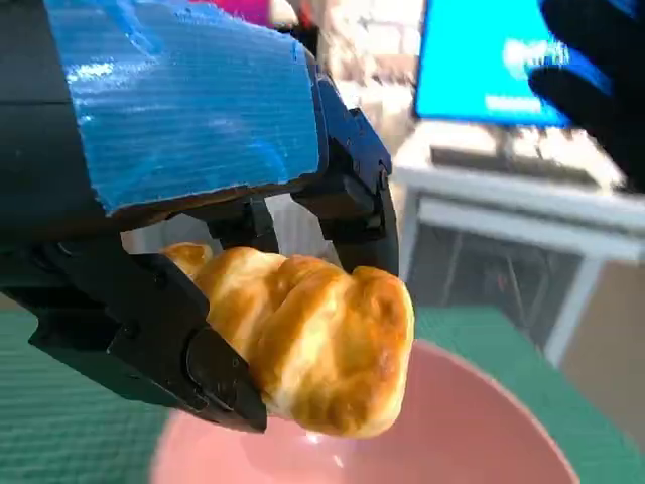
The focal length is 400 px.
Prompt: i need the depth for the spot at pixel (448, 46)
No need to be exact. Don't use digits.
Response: One hundred eleven centimetres.

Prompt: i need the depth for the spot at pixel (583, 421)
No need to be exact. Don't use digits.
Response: Thirty-four centimetres.

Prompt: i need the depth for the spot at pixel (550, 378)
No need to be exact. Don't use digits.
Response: Thirty-nine centimetres.

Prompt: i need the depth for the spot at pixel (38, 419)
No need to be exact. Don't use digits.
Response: Twenty-nine centimetres.

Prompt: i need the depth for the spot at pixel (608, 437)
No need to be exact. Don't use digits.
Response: Thirty-two centimetres.

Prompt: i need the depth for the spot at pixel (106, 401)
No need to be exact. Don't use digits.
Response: Thirty-one centimetres.

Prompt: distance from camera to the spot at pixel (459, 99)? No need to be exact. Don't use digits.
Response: One hundred fifteen centimetres.

